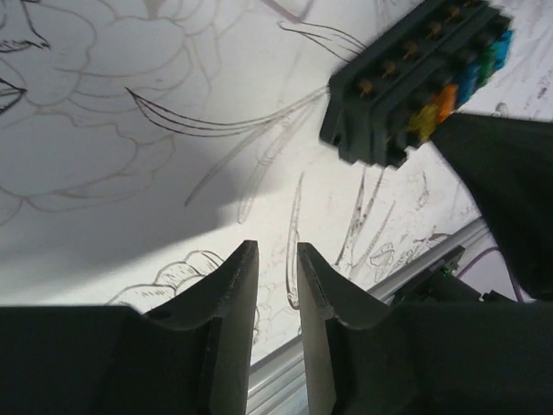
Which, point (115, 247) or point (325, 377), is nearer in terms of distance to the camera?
point (325, 377)

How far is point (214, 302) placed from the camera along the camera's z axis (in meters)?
0.084

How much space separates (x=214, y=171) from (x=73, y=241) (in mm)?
53

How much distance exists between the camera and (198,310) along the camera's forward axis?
0.254 feet

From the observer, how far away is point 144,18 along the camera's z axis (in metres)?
0.092

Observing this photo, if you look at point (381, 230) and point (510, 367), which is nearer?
point (510, 367)

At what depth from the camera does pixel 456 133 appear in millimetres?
146

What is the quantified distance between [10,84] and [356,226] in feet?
0.696

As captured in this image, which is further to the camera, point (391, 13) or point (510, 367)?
point (391, 13)

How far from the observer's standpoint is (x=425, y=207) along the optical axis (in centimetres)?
33.9

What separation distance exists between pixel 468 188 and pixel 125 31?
144 mm

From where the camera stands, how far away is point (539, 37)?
309mm

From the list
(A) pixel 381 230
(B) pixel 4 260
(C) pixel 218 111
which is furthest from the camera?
(A) pixel 381 230

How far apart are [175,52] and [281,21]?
0.132 ft

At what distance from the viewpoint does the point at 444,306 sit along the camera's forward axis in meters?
0.034

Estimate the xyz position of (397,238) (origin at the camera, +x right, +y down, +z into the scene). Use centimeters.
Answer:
(11.1, 2.8, 32.9)

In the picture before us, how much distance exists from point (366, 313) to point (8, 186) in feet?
0.306

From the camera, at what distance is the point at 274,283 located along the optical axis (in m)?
0.215

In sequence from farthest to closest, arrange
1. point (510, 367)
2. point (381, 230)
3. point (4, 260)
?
point (381, 230), point (4, 260), point (510, 367)

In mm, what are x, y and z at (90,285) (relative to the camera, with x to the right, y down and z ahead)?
(-65, 27, 125)

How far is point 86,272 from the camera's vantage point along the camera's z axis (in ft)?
0.397

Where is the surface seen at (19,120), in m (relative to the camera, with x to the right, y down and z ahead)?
(-0.062, -0.021, 0.086)

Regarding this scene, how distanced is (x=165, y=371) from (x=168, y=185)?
85 millimetres
